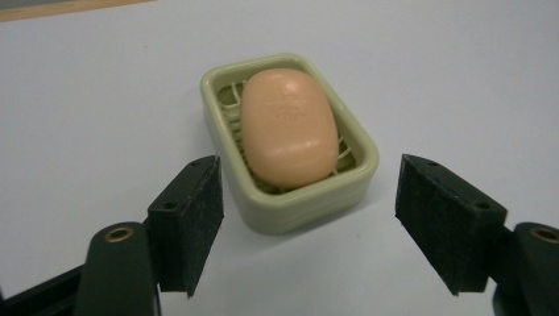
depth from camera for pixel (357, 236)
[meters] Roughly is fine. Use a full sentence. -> The depth of pixel (357, 236) is 0.17 meters.
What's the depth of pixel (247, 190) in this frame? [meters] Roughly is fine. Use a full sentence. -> Relative to the camera, pixel (247, 190) sits at a depth of 0.15 meters.
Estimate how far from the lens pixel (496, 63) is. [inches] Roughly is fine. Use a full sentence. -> The distance between the lens and pixel (496, 63) is 11 inches.
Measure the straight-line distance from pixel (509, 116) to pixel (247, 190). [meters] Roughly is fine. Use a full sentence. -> A straight line from pixel (509, 116) to pixel (247, 190) would be 0.23 meters long.
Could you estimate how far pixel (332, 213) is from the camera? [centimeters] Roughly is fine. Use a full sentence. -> Pixel (332, 213) appears at a camera distance of 18 centimeters.
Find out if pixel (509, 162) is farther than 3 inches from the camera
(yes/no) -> yes
